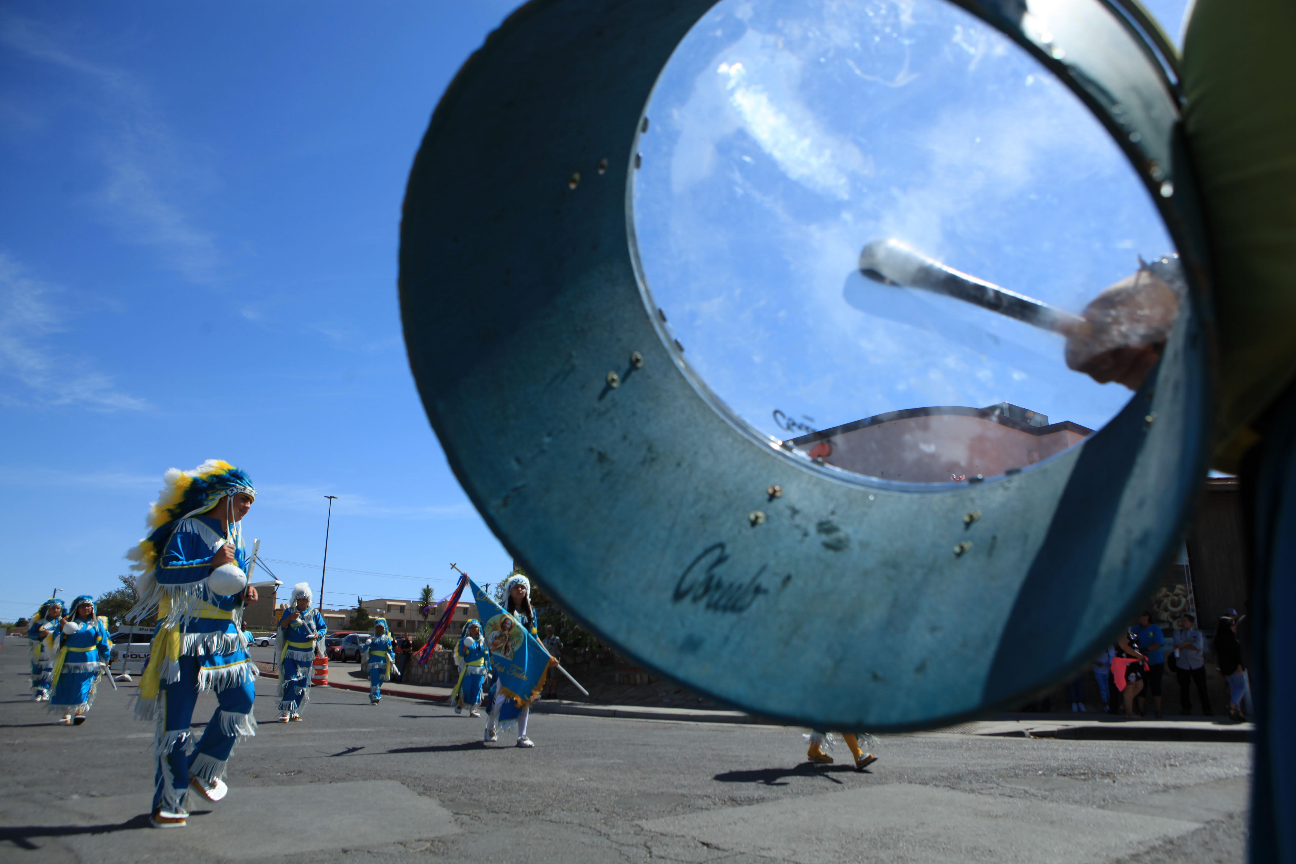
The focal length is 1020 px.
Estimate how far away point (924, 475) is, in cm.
216.5
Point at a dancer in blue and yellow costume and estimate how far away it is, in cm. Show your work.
Pixel: (194, 630)
Edges: (179, 827), (202, 464)
Span in pixels = sqrt((202 - 179)^2 + (827 - 464)^2) = 364 px
True span ≈ 164.8 cm
Depth = focal length * true span / span in pixels = 1020 * 164.8 / 364 = 461.8 cm
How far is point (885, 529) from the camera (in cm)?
212.7
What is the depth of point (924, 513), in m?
2.13
